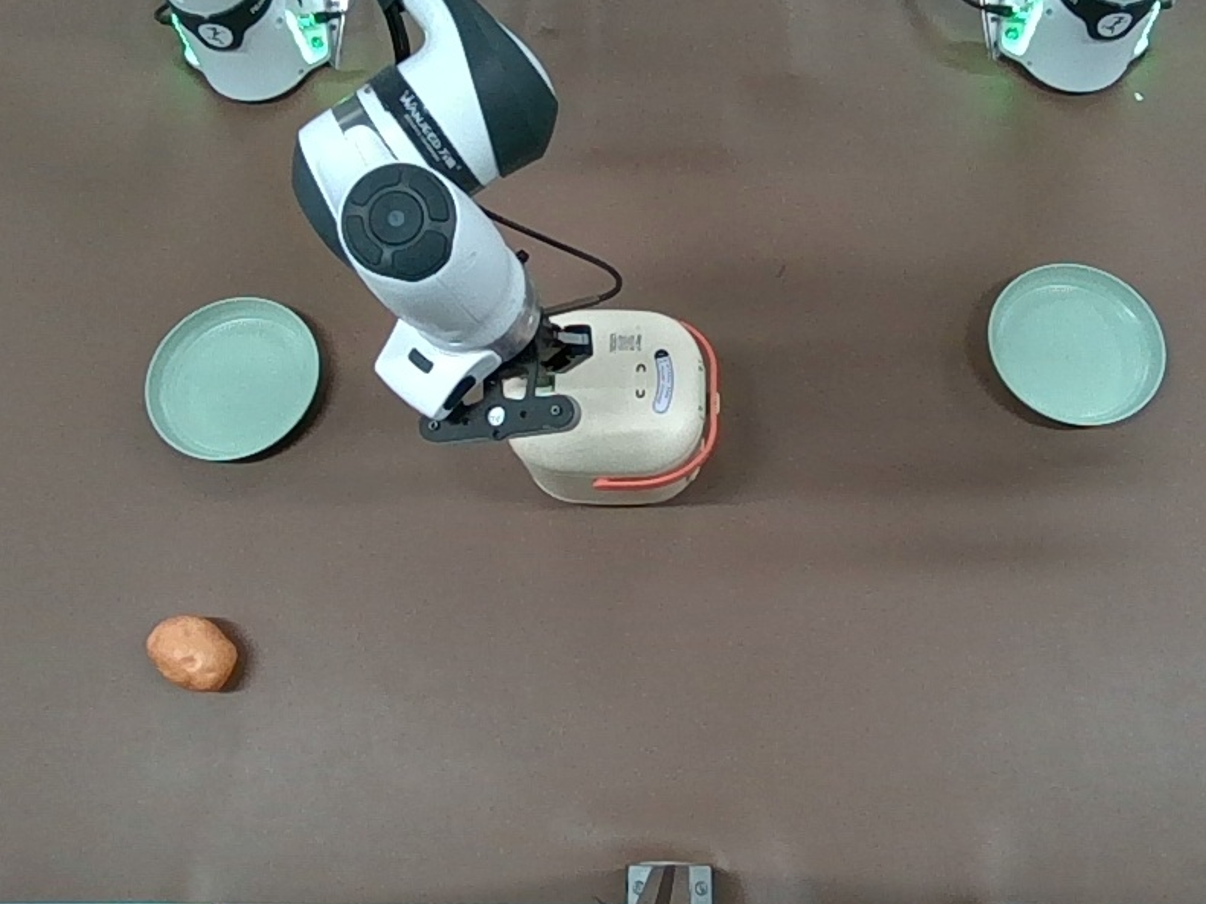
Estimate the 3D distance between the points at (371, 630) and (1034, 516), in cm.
71.9
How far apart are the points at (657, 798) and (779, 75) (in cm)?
87.6
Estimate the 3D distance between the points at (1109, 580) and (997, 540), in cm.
11.9
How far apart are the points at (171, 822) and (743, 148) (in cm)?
96.9
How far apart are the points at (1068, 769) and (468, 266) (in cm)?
78.8
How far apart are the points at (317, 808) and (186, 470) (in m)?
0.40
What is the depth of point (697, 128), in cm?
125.6
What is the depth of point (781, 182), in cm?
124.0
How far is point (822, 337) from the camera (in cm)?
116.0
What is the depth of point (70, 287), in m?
1.21
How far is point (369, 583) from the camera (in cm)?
107.7
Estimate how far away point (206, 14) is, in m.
1.16
